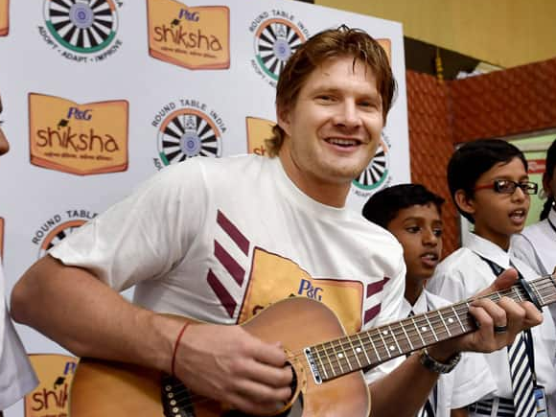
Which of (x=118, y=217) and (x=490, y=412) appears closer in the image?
(x=118, y=217)

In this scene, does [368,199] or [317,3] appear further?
[317,3]

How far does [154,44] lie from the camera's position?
319cm

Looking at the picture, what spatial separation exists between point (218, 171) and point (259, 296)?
34cm

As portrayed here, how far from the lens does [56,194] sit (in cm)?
288

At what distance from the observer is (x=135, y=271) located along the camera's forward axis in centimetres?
184

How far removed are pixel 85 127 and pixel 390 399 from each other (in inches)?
65.4

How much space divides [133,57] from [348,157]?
1439 millimetres

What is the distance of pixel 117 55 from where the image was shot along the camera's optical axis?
309cm

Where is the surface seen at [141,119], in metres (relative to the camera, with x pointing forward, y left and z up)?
(3.11, 0.56, 0.36)

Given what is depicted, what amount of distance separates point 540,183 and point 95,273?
408cm

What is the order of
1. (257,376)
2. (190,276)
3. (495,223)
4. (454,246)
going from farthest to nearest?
(454,246), (495,223), (190,276), (257,376)

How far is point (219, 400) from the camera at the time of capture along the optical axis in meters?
1.64

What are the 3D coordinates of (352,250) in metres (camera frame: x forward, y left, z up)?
(2.06, -0.20, -0.12)

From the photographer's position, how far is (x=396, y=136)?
387 cm

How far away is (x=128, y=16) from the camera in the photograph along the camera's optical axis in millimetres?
3143

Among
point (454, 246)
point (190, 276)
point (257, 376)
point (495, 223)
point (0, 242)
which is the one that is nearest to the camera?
point (257, 376)

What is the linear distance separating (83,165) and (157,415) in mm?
1545

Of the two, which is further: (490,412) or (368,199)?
(368,199)

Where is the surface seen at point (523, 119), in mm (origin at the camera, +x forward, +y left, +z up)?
(5241, -1712, 619)

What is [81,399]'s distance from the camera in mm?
1647

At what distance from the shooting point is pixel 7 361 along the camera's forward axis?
72.5 inches

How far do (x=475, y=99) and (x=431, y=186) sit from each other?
2.55 ft
